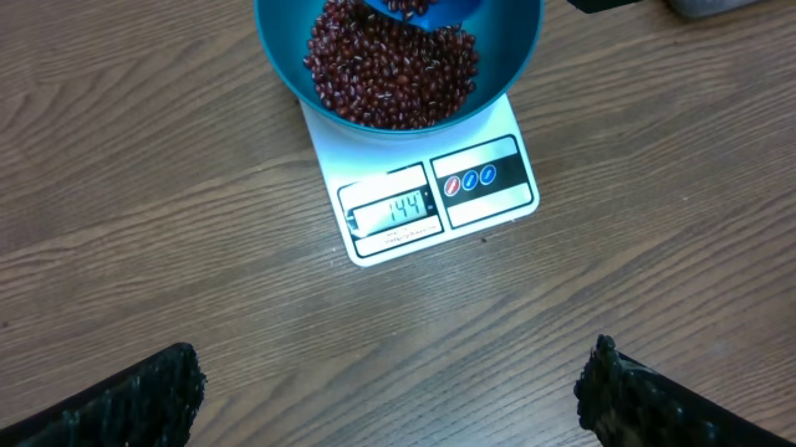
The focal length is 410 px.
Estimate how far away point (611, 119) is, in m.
0.332
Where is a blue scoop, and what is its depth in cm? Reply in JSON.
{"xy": [440, 18], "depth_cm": 27.2}
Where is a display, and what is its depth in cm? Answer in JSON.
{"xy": [393, 211], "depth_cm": 30.3}
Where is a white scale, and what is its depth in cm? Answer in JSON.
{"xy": [424, 188], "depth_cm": 30.4}
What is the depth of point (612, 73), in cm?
33.6
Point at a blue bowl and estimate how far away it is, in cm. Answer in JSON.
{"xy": [504, 24], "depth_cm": 27.3}
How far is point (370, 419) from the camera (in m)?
0.305
